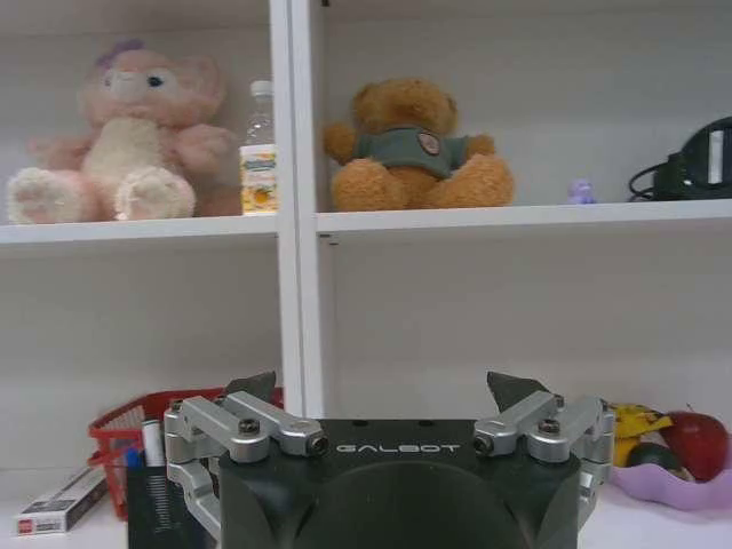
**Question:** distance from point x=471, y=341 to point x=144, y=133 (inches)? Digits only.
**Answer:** 21.1

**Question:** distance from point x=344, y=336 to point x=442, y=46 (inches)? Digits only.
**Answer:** 18.4

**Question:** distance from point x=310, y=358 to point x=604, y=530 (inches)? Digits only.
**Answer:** 14.4

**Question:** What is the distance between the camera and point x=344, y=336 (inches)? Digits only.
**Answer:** 27.0

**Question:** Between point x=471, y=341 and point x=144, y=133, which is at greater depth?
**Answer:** point x=471, y=341

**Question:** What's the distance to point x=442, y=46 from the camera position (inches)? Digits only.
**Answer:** 26.6

